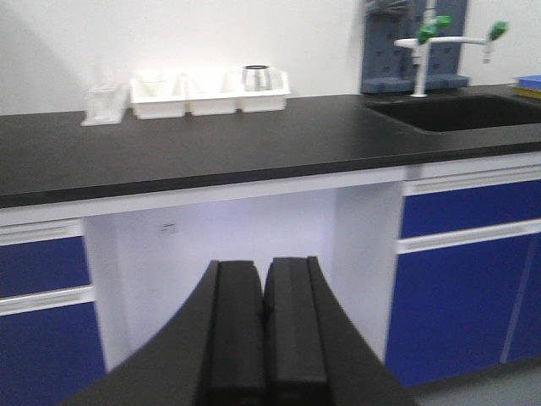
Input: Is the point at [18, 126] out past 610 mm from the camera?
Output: yes
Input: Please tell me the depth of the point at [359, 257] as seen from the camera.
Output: The depth of the point at [359, 257] is 1160 mm.
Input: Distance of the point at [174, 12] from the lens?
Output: From where the picture was taken, the point at [174, 12] is about 1349 mm away.
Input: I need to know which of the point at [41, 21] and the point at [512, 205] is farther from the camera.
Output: Of the point at [41, 21] and the point at [512, 205], the one with the larger depth is the point at [41, 21].
